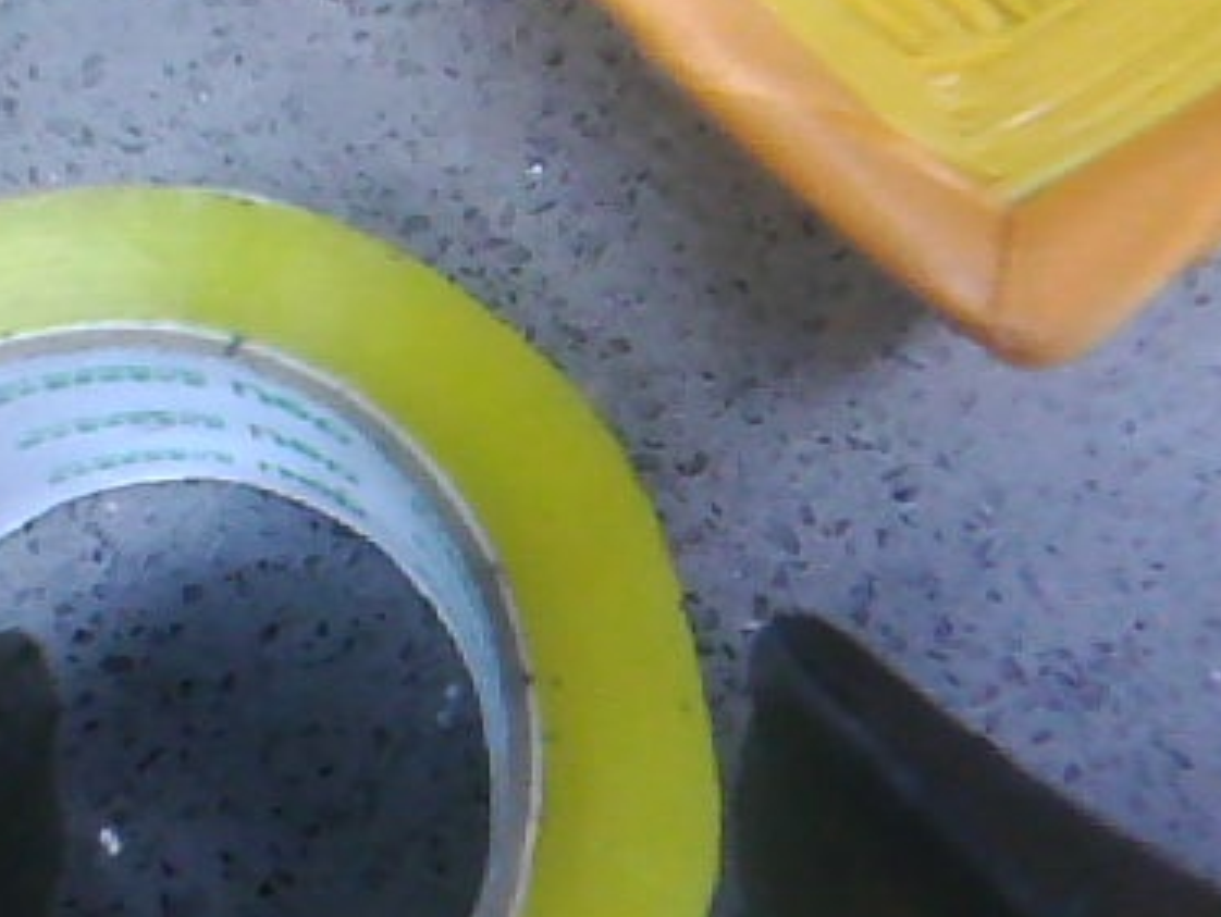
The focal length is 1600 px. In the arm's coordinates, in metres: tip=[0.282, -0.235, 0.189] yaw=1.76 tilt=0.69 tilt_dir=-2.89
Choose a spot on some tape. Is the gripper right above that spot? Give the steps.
Tape: pixel (4, 360)
Spot straight below the gripper: (393, 855)
Gap right in the picture: about -0.040 m
Gap up in the picture: about 0.045 m
Picture right, in the arm's axes = (cos(yaw), sin(yaw)) = (cos(1.76), sin(1.76)) = (-0.188, 0.982)
Picture up, in the arm's axes = (-sin(yaw), cos(yaw)) = (-0.982, -0.188)
Move = gap right * picture right + gap up * picture up = -0.040 * (-0.188, 0.982) + 0.045 * (-0.982, -0.188) = (-0.037, -0.048) m
New position = tip + move = (0.282, -0.235) + (-0.037, -0.048) = (0.245, -0.283) m
Distance to move = sqrt((-0.037)^2 + (-0.048)^2) = 0.061 m
Lined up (within 0.02 m)? 0.061 >= 0.02, so no
